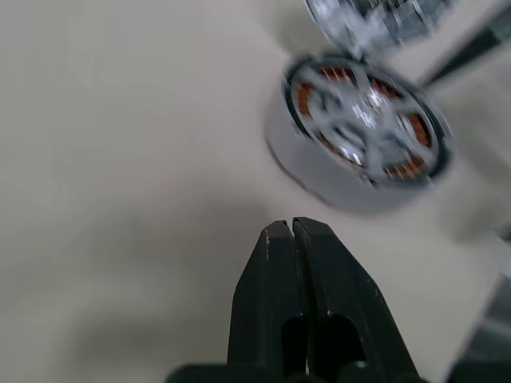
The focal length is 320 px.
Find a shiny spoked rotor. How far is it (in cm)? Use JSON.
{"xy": [364, 119], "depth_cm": 15.4}
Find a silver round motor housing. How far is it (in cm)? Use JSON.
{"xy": [361, 139], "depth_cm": 14.7}
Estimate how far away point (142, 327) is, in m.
0.097
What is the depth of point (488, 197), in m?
0.186
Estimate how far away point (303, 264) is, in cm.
7.3
